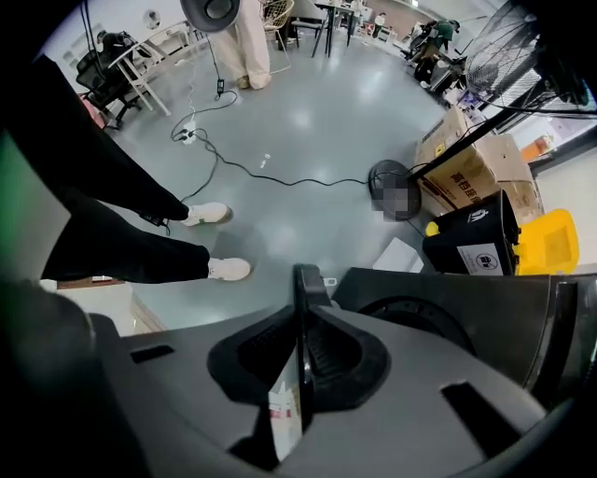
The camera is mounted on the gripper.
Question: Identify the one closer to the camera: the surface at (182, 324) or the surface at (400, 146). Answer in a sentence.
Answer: In this photo, of the surface at (182, 324) and the surface at (400, 146), the one closer to the camera is the surface at (182, 324).

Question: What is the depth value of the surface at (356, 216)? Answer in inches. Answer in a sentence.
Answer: The distance between the lens and the surface at (356, 216) is 30.0 in.

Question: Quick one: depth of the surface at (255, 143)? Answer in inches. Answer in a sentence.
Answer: Relative to the camera, the surface at (255, 143) sits at a depth of 30.7 in.

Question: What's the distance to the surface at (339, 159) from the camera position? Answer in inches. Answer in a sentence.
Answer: From the lens, the surface at (339, 159) is about 31.6 in away.

